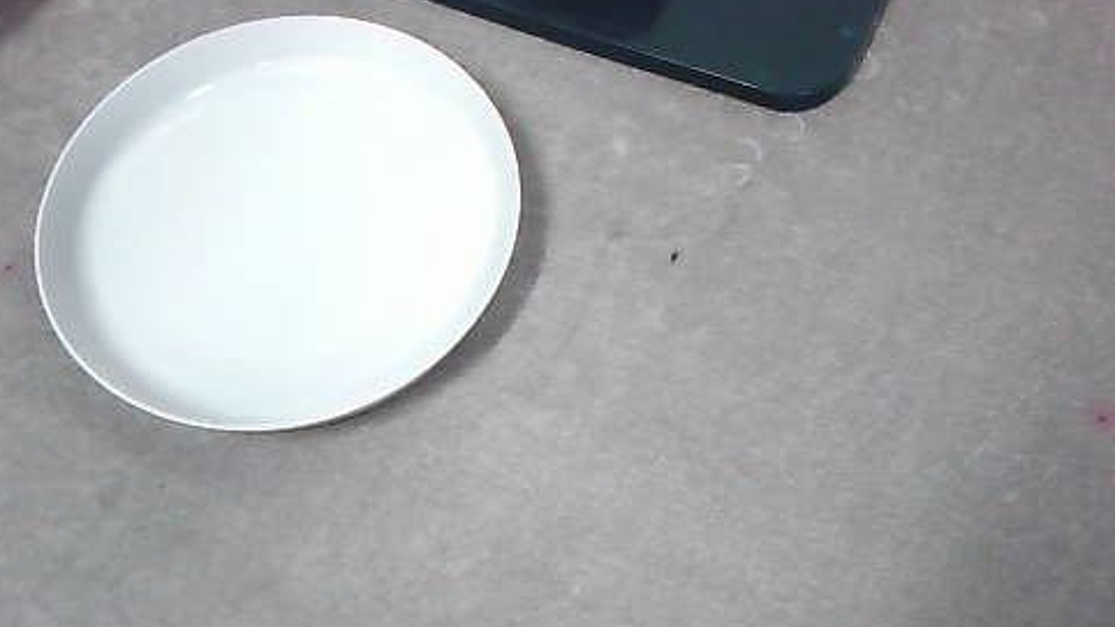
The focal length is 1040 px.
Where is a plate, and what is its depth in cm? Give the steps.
Position in the image: (278, 220)
Endpoints: (38, 223), (517, 223)
Apparent span = 517 − 38 = 479 px
Physical span ≈ 18.3 cm
Distance = focal length × physical span ÷ apparent span = 1040 × 18.3 ÷ 479 = 39.7 cm
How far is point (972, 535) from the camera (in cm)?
35.0
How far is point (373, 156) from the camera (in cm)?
42.1
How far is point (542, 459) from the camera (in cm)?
37.0
